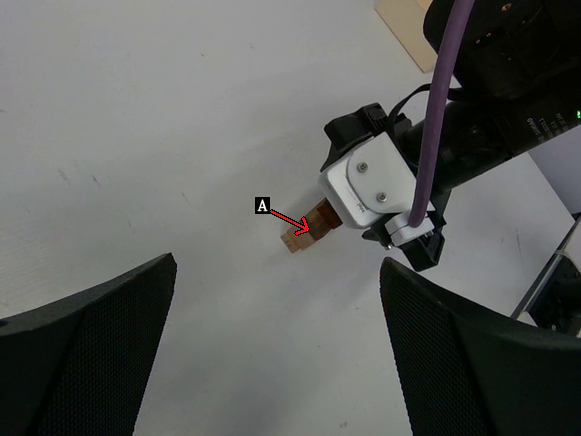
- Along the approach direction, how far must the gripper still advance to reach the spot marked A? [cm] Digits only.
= 15.7
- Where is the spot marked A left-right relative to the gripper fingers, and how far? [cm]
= 2.3 to the right
